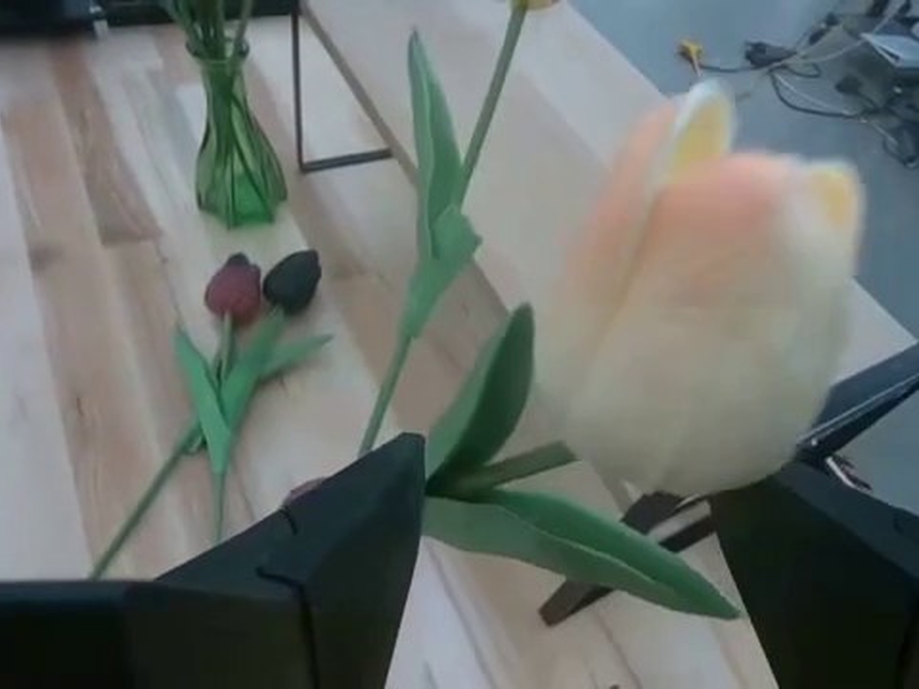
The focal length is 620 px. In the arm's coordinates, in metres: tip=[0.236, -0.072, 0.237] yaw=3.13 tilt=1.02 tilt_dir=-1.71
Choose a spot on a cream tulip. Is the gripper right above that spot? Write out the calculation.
Cream tulip: at (707, 309)
Spot straight below the gripper: (566, 452)
Gap right in the image ~ 0.003 m
Gap up in the image ~ -0.005 m (measured in the arm's xy plane; from this camera angle, the point appears above the landing spot)
Image right, in the arm's axes = (cos(yaw), sin(yaw)) = (cos(3.13), sin(3.13)) = (-1.000, 0.012)
Image up, in the arm's axes = (-sin(yaw), cos(yaw)) = (-0.012, -1.000)
Move = gap right * image right + gap up * image up = 0.003 * (-1.000, 0.012) + (-0.005) * (-0.012, -1.000) = (-0.003, 0.005) m
New position = tip + move = (0.236, -0.072) + (-0.003, 0.005) = (0.233, -0.067) m
Length of the move = sqrt((-0.003)**2 + 0.005**2) = 0.006 m
Lined up (within 0.02 m)? 0.006 < 0.02, so yes
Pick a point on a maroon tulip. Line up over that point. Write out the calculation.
Maroon tulip: at (234, 288)
Spot straight below the gripper: (566, 452)
Gap right in the image ~ -0.142 m
Gap up in the image ~ 0.219 m
Image right, in the arm's axes = (cos(yaw), sin(yaw)) = (cos(3.13), sin(3.13)) = (-1.000, 0.012)
Image up, in the arm's axes = (-sin(yaw), cos(yaw)) = (-0.012, -1.000)
Move = gap right * image right + gap up * image up = -0.142 * (-1.000, 0.012) + 0.219 * (-0.012, -1.000) = (0.139, -0.221) m
New position = tip + move = (0.236, -0.072) + (0.139, -0.221) = (0.375, -0.293) m
Length of the move = sqrt(0.139**2 + (-0.221)**2) = 0.261 m
Lined up before the move (within 0.02 m)? 0.261 >= 0.02, so no
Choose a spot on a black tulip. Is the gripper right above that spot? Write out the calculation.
Black tulip: at (291, 280)
Spot straight below the gripper: (566, 452)
Gap right in the image ~ -0.109 m
Gap up in the image ~ 0.233 m
Image right, in the arm's axes = (cos(yaw), sin(yaw)) = (cos(3.13), sin(3.13)) = (-1.000, 0.012)
Image up, in the arm's axes = (-sin(yaw), cos(yaw)) = (-0.012, -1.000)
Move = gap right * image right + gap up * image up = -0.109 * (-1.000, 0.012) + 0.233 * (-0.012, -1.000) = (0.106, -0.234) m
New position = tip + move = (0.236, -0.072) + (0.106, -0.234) = (0.342, -0.306) m
Length of the move = sqrt(0.106**2 + (-0.234)**2) = 0.257 m
Lined up (within 0.02 m)? 0.257 >= 0.02, so no
